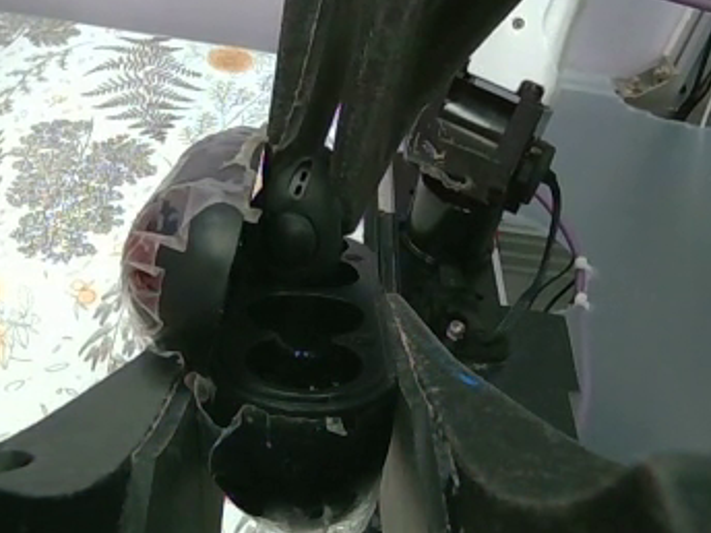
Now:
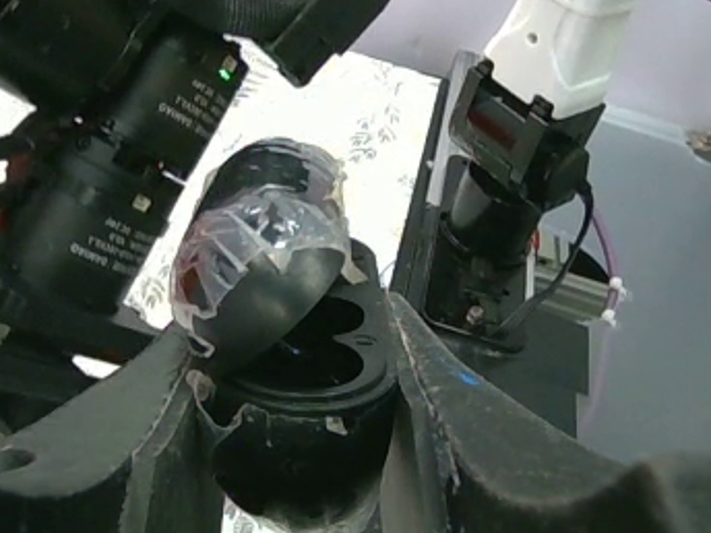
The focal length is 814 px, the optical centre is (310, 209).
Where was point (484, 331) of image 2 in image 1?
[469, 344]
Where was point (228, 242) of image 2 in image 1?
moved
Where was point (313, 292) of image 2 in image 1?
moved
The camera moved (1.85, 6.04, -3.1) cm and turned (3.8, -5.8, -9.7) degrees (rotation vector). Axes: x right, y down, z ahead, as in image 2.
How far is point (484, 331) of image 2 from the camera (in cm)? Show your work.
Match in image 1: (469, 344)
Lens distortion: small
Without the rotation = (469, 344) rotated by (-3.8, 5.8, 9.7) degrees = (528, 437)
Disparity in y = 437 − 331 = 106 px
Pixels from centre = 437 − 209 = 228 px
Depth = (focal length × move down − pixels from centre × move ahead) ÷ disparity = (814 × 6.04 − 228 × (-3.1)) ÷ 106 = (4916.56 − (-706.8)) ÷ 106 = 5623.36 ÷ 106 = 53.1 cm
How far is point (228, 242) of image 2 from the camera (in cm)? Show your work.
Match in image 1: it moved, so can't triangulate
Depth ≈ 9.6 cm
